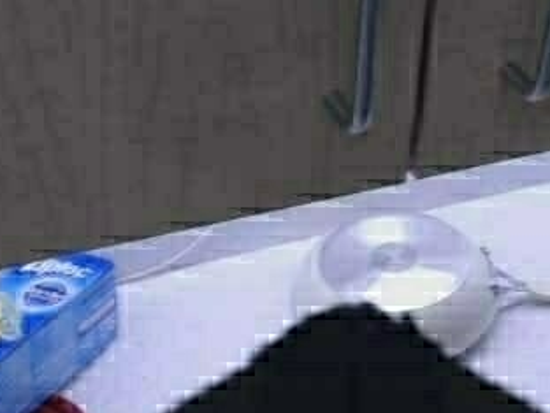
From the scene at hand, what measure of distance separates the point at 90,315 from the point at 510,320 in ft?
0.995

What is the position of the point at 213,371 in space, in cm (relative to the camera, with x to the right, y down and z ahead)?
(-4.3, 11.6, 81.6)

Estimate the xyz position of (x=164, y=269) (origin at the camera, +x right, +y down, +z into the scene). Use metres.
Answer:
(-0.083, 0.048, 0.891)

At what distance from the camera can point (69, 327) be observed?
782 mm

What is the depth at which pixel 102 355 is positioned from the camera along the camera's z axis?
2.726 feet

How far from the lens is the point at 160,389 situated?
0.804m

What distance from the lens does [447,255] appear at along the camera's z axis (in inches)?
33.10

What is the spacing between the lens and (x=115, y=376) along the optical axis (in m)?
0.814

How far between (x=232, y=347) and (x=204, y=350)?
20 millimetres

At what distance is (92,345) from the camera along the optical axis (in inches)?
31.99

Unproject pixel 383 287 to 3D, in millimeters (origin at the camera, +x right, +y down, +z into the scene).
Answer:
(77, 57, 824)

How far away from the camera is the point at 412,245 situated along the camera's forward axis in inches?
33.67

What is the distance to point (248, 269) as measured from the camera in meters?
0.898

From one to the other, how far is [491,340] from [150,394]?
24.7 centimetres

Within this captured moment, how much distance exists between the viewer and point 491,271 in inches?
33.80
